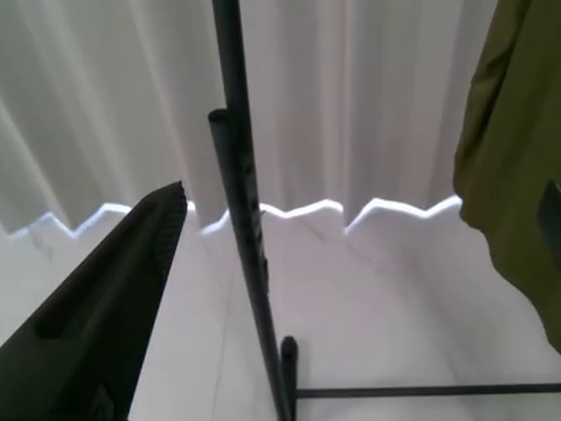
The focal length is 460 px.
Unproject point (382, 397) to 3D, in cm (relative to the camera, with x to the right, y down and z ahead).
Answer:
(22.3, 40.6, 97.7)

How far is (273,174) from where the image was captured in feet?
4.27

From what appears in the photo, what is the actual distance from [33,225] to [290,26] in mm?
968

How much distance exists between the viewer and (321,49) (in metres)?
1.05

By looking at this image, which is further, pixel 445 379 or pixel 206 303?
pixel 206 303

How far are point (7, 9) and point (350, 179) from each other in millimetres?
862

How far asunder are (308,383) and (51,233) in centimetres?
88.7

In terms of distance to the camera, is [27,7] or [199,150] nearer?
[27,7]

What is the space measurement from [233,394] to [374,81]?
0.78 m

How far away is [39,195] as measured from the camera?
1.36 meters

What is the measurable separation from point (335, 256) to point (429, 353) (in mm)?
366

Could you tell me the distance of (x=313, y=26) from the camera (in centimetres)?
100.9

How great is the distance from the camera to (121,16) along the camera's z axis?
1.01m

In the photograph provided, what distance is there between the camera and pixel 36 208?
1.40 meters

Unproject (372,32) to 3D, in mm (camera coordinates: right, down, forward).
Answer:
(206, -395, 998)

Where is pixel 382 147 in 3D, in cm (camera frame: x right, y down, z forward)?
(27.3, -16.7, 119.6)

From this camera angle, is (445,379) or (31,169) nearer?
(445,379)

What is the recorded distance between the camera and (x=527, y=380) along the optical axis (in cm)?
95.1

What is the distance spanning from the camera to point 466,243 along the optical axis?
1251 millimetres

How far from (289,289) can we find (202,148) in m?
0.43

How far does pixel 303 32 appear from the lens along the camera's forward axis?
102.0 cm
